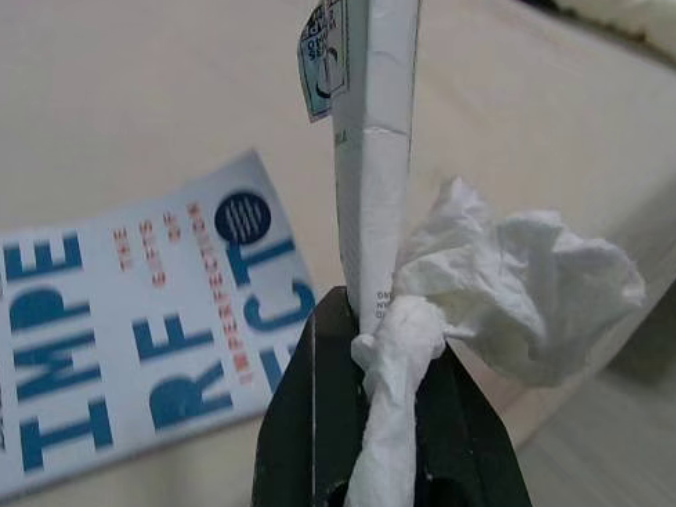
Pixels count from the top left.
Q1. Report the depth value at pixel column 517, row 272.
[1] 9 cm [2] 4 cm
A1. 1

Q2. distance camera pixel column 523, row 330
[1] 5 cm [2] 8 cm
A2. 2

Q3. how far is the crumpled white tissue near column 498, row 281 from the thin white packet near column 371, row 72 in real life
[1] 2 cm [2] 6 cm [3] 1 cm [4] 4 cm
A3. 4

